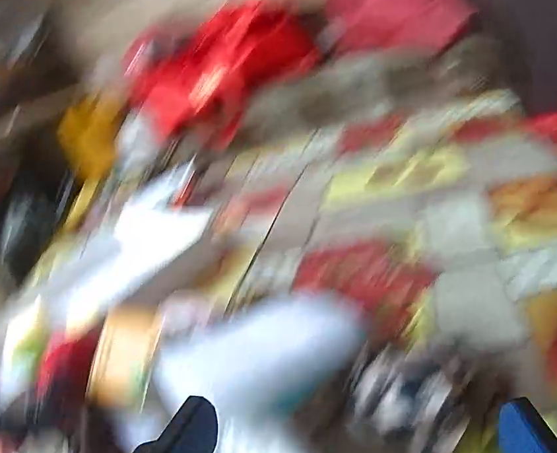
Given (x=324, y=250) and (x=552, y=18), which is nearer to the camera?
(x=324, y=250)

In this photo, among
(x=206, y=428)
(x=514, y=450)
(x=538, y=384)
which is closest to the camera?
(x=514, y=450)

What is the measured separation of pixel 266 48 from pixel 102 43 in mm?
744

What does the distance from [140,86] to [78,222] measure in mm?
474

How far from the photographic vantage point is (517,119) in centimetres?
47.5

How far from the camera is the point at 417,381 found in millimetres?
138

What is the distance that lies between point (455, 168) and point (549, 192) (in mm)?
127

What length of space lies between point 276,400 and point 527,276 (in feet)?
0.550

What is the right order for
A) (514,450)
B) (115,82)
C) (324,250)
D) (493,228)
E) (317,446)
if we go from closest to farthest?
(514,450) < (317,446) < (493,228) < (324,250) < (115,82)

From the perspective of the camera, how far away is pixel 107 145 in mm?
1087

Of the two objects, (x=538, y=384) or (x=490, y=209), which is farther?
(x=490, y=209)

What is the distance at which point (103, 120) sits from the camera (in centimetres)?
106.9

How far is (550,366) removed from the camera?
0.153 m

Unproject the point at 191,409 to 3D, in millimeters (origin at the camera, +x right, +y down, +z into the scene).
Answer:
(-25, 48, 101)

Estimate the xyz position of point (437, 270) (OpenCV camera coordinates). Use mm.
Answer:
(107, 28, 260)

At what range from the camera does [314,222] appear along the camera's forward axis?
412mm

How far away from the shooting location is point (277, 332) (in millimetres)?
178

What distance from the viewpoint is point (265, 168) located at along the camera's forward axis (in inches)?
25.75

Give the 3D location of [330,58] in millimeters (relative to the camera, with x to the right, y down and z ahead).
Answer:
(103, -382, 863)

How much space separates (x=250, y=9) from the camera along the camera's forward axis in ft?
2.575

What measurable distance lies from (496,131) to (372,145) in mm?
175

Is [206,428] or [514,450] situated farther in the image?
[206,428]

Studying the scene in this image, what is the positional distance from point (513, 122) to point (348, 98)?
1.221ft
